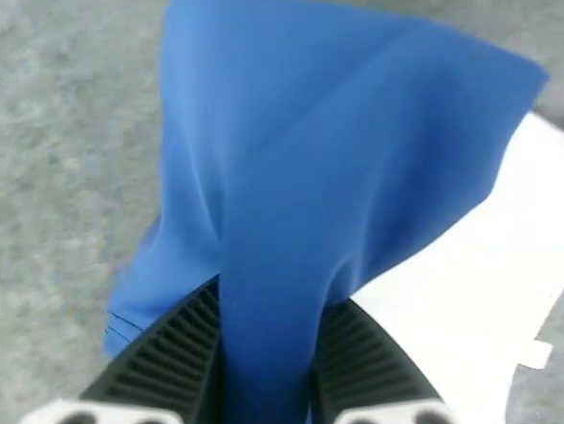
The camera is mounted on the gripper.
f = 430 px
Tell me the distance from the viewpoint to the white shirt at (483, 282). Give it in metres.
0.226 metres
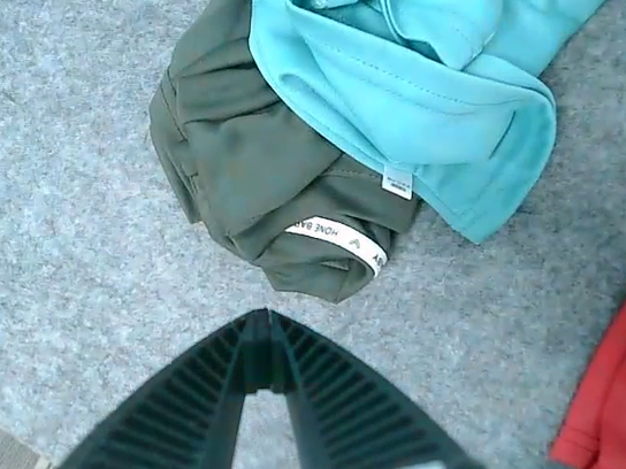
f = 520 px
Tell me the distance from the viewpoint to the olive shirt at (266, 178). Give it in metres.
0.230 metres
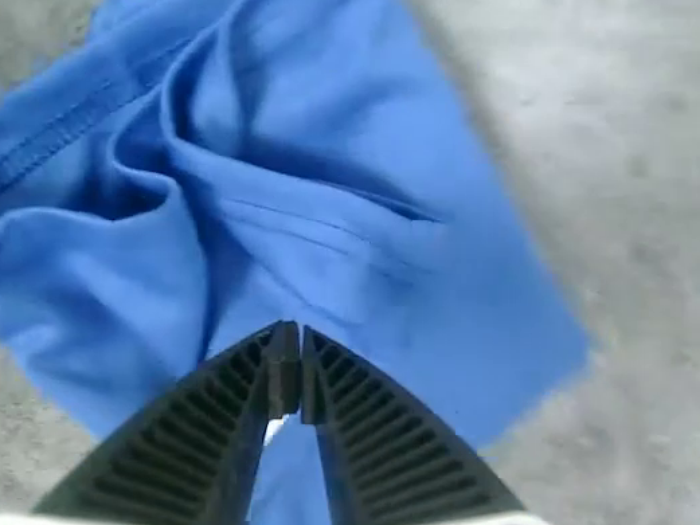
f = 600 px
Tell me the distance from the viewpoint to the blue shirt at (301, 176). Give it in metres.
0.164 metres
